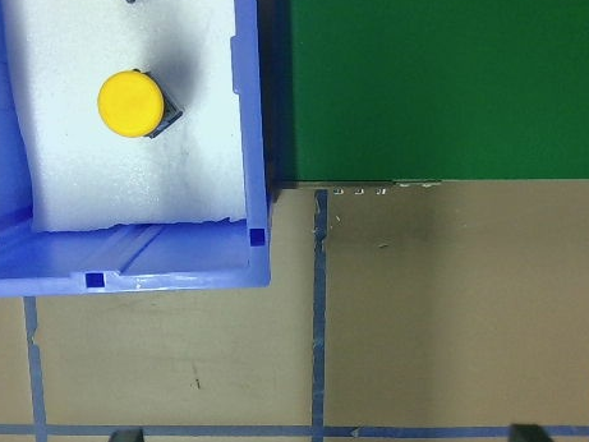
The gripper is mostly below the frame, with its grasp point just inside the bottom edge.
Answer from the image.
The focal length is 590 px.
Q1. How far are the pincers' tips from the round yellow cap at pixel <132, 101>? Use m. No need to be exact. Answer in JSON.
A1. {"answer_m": 0.25}

